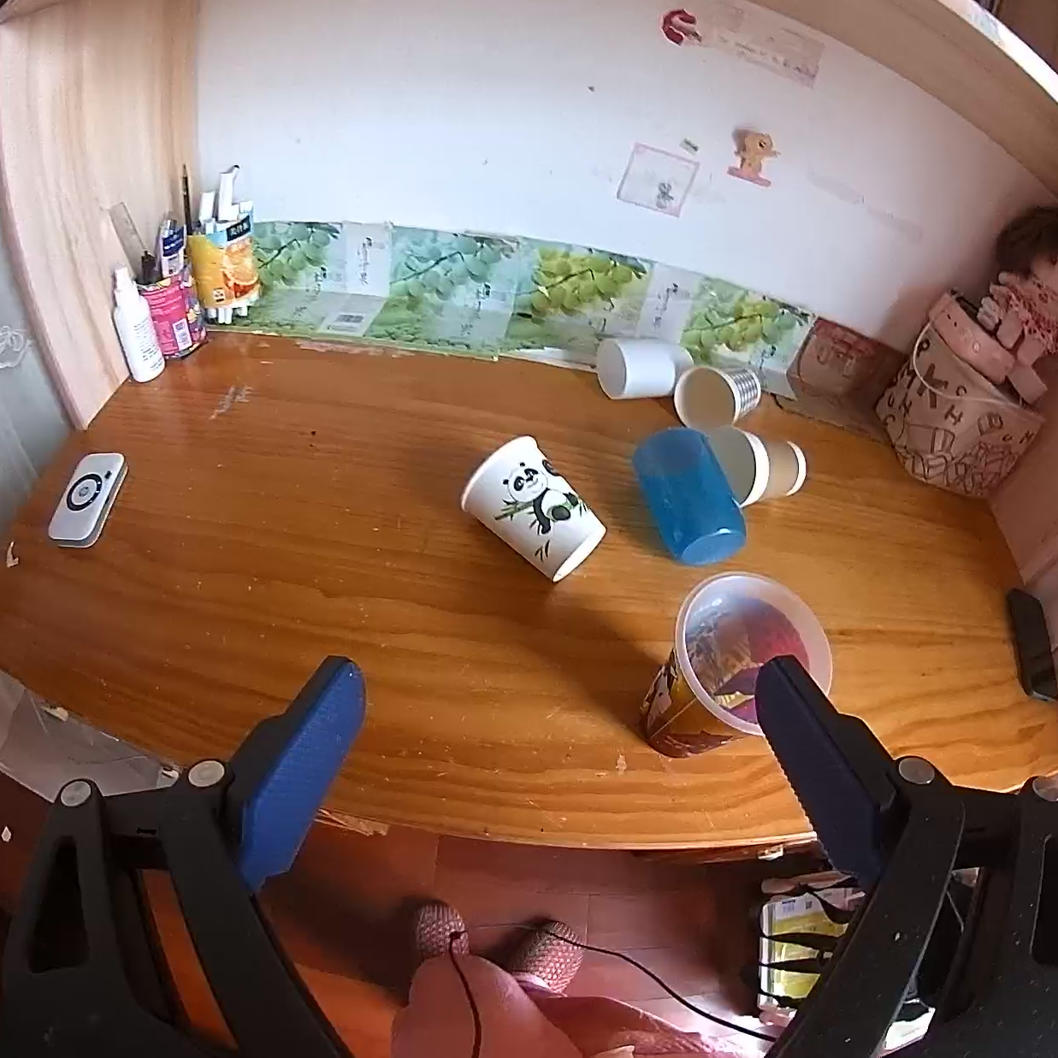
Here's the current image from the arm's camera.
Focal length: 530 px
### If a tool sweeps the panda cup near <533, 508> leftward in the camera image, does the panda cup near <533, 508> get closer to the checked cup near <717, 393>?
no

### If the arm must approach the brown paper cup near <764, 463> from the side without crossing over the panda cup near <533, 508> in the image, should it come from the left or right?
right

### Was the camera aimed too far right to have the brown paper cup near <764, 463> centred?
no

